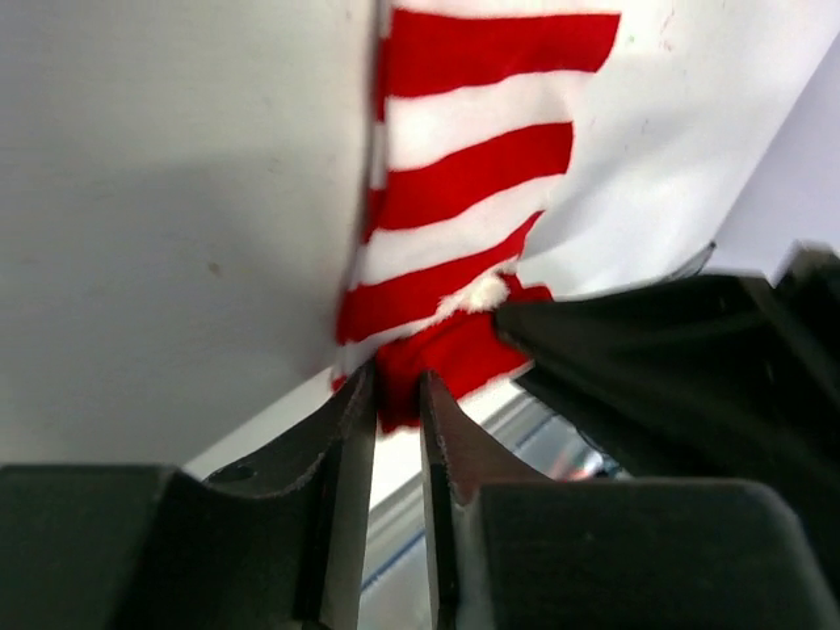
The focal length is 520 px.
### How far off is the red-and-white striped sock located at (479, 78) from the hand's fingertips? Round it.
roughly 8 cm

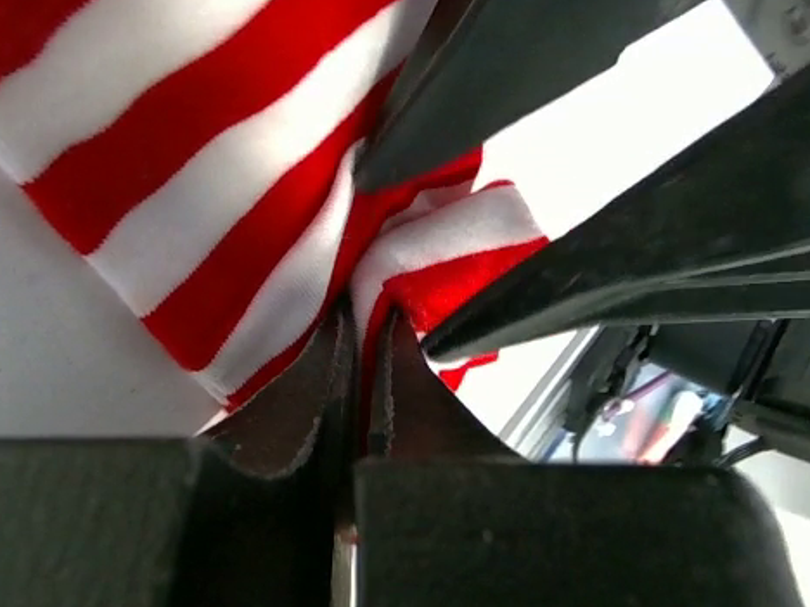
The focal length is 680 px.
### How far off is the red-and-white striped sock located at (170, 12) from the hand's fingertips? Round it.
roughly 8 cm

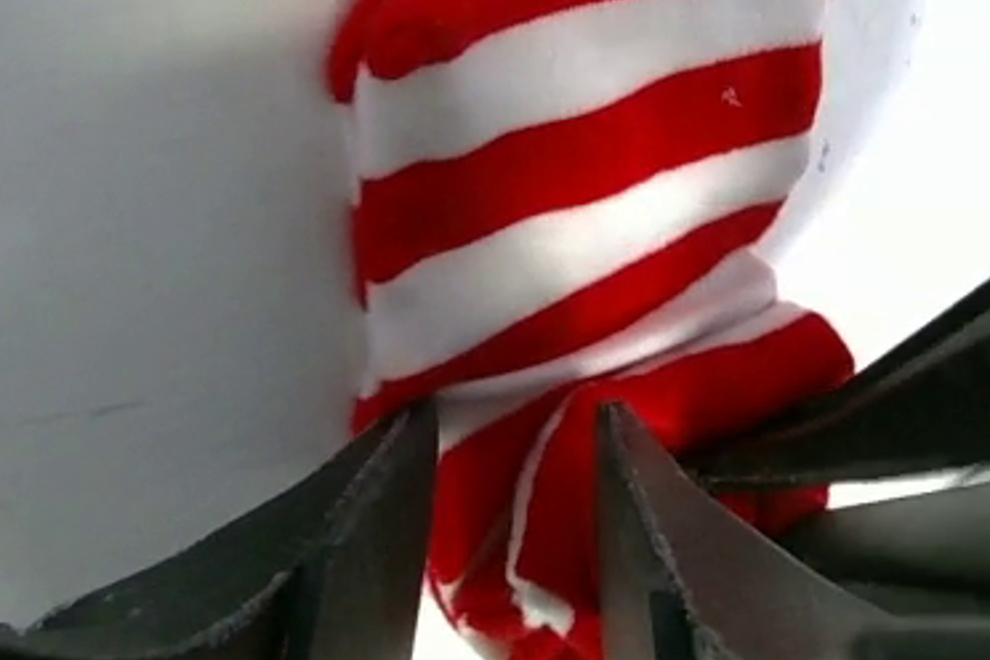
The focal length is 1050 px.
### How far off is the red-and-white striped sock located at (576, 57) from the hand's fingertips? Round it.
roughly 5 cm

